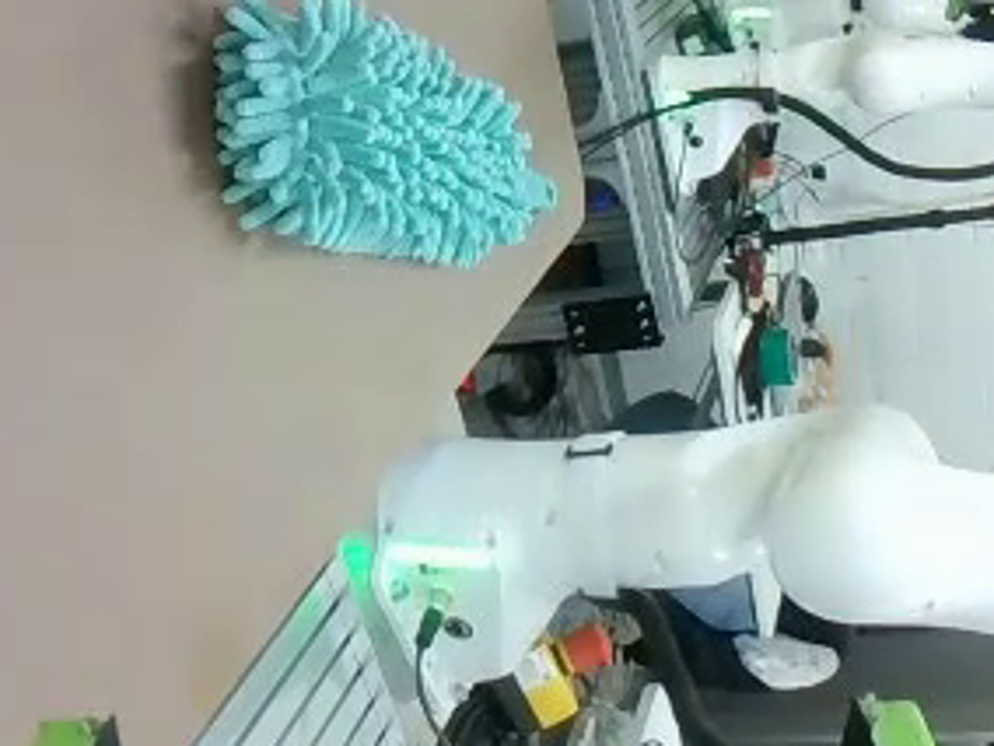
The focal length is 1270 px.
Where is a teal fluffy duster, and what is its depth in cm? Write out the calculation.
Location: (365, 148)
Opposite edges: (370, 252), (398, 26)
Size in pixels = sqrt((398 - 370)^2 + (252 - 26)^2) = 228 px
Physical size: about 11.0 cm
Depth = focal length * physical size / size in pixels = 1270 * 11.0 / 228 = 61.3 cm
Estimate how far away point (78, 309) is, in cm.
42.7
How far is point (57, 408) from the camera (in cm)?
41.5
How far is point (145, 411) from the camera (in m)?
0.461
